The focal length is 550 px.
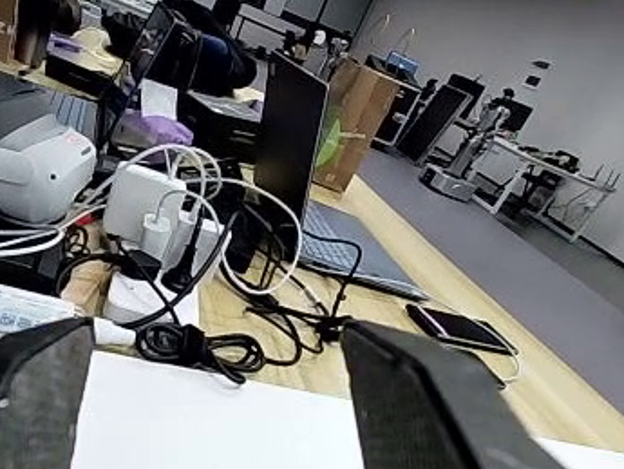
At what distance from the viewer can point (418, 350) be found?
0.264 feet

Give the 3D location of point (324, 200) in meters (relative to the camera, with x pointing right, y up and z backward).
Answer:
(0.024, 0.074, -1.252)

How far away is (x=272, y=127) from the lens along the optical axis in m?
0.982

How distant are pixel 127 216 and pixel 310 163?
0.988ft

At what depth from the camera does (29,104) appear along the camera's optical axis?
0.492m

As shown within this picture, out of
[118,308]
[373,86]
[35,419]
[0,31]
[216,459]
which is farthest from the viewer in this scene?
[373,86]

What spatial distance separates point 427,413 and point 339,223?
1022 mm

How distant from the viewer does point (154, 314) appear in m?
0.470

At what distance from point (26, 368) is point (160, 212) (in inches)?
19.69

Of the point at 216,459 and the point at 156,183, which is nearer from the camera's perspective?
the point at 216,459

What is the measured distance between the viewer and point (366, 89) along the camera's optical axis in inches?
51.33

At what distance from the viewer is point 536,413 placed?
0.701m

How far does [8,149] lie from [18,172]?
22 mm

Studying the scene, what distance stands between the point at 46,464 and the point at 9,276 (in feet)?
1.423

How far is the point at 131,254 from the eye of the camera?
0.517 m

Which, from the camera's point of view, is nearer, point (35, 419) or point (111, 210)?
point (35, 419)

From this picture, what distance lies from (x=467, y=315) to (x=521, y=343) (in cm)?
9.4

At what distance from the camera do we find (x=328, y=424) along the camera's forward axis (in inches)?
18.72

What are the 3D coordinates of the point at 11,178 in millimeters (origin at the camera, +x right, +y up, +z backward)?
(-260, 51, -454)

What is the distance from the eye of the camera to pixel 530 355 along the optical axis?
888 millimetres

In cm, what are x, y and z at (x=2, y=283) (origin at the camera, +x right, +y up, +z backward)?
(-26.7, -4.0, -44.0)

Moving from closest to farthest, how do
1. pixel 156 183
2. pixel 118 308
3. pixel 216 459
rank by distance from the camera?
pixel 216 459
pixel 118 308
pixel 156 183

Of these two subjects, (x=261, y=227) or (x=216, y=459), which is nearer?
(x=216, y=459)
